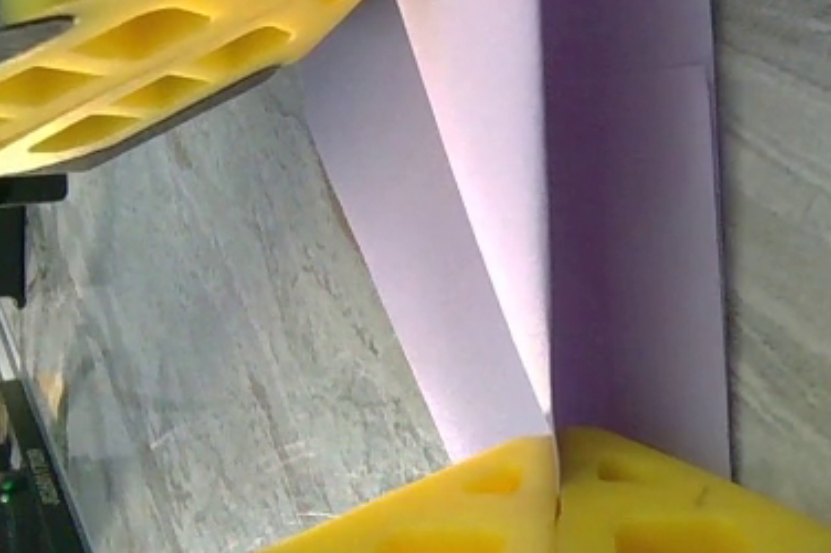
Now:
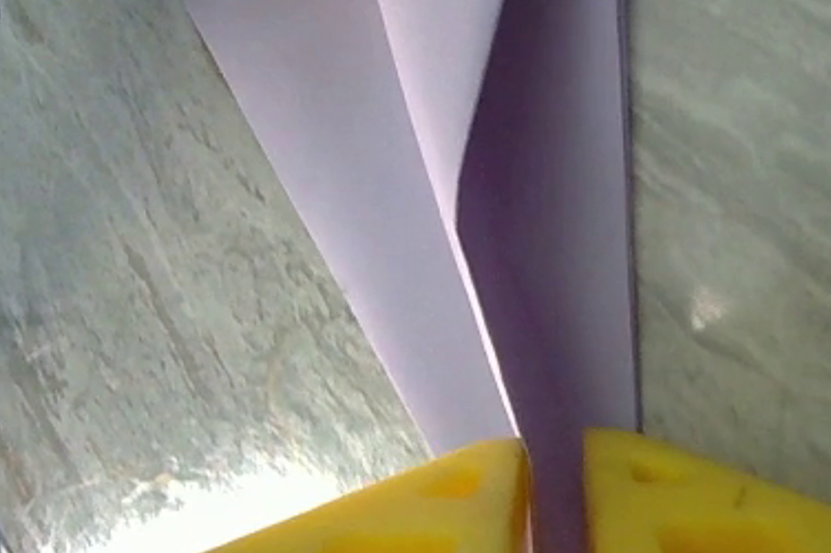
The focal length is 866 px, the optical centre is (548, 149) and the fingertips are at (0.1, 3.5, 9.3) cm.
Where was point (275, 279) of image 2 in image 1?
[383, 435]
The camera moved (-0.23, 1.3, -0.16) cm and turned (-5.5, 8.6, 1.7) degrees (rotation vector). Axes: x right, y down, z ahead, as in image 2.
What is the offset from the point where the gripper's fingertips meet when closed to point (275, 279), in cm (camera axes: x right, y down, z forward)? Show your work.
Same point in image 1: (383, 435)
Lens distortion: small
Corrected for the turn = (383, 435) rotated by (5.5, -8.6, -1.7) degrees = (257, 361)
Shift in y = 361 - 279 = 82 px
Pixels from centre = 361 - 149 = 212 px
Depth = (focal length · move down - pixels from centre · move ahead) / shift = (866 · 1.3 - 212 · (-0.16)) / 82 = (1125.8 - (-33.92)) / 82 = 1159.72 / 82 = 14.1 cm
Right of the camera = (x - centre x) · depth / focal length = (275 - 548) · 14.1 / 866 = -4.4 cm
Down from the camera = (y - centre y) · depth / focal length = (279 - 149) · 14.1 / 866 = 2.1 cm
From the fingertips = (right, down, depth) - fingertips = (-4.4, 2.1, 14.1) - (0.1, 3.5, 9.3) = (-4.5, -1.4, 4.8) cm
Between the fingers? no
